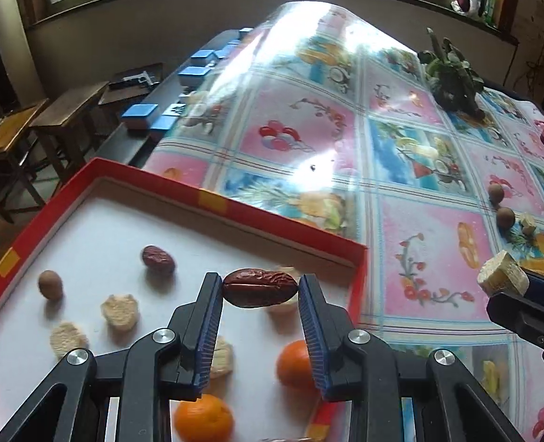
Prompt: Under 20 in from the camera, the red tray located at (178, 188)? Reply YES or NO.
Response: YES

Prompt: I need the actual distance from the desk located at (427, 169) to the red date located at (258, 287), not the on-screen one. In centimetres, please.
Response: 27.8 cm

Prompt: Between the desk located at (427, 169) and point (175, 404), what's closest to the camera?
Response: Point (175, 404)

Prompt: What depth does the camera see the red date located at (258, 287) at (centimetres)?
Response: 11.4 cm

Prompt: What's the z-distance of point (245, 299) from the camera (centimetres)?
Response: 11.4 cm

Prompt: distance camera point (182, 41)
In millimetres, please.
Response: 1155 mm

